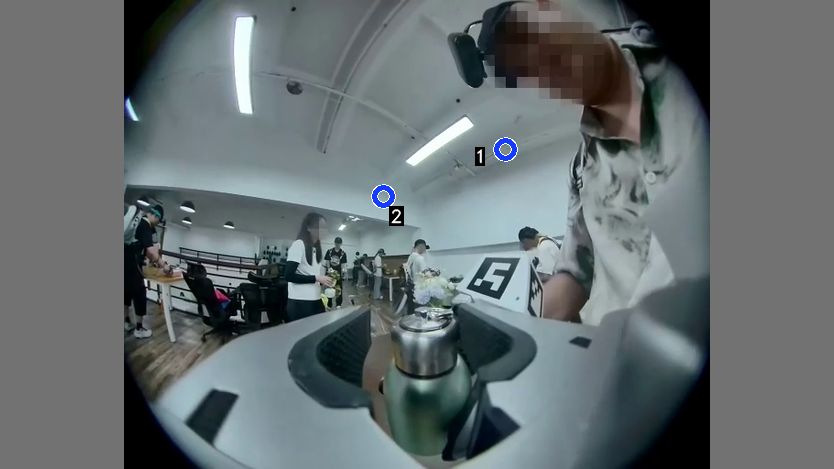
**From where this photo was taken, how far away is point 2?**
approximately 3.52 m

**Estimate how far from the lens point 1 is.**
approximately 2.14 m

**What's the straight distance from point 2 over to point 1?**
approximately 2.98 m

